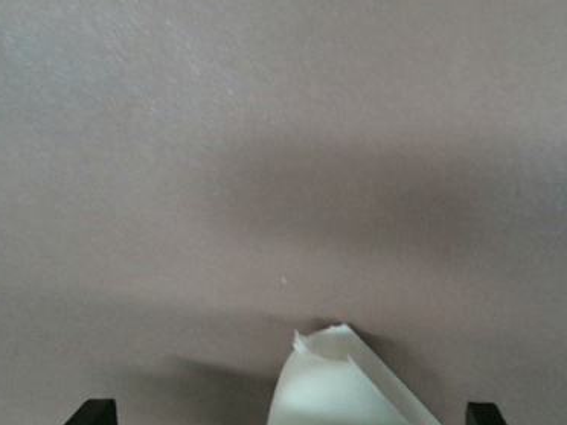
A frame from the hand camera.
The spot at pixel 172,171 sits seventeen centimetres from the camera.
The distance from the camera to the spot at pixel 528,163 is seventeen centimetres.
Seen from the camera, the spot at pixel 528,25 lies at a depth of sixteen centimetres.
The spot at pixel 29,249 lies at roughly eighteen centimetres from the camera.
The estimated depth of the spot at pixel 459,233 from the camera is seventeen centimetres.
